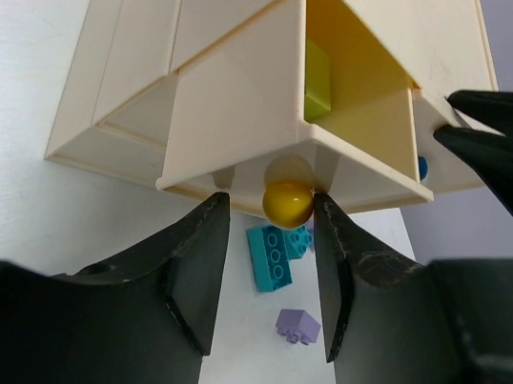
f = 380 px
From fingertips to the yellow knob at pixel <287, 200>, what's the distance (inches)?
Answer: 0.7
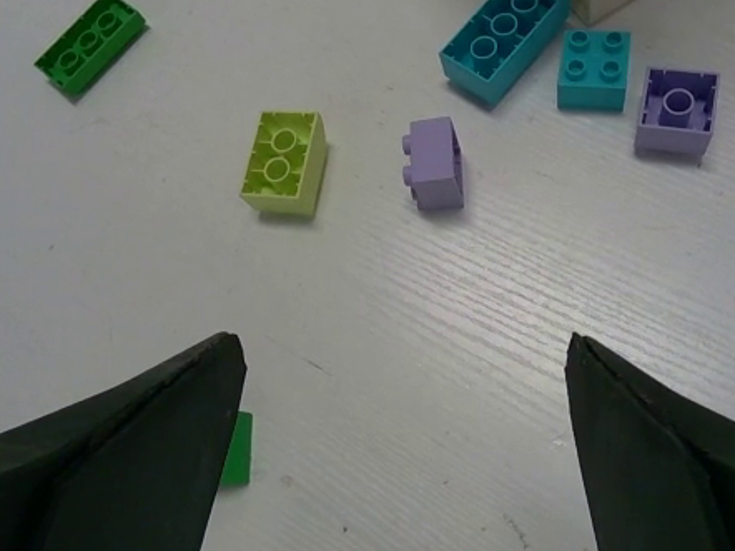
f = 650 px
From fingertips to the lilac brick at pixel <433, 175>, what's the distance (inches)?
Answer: 6.0
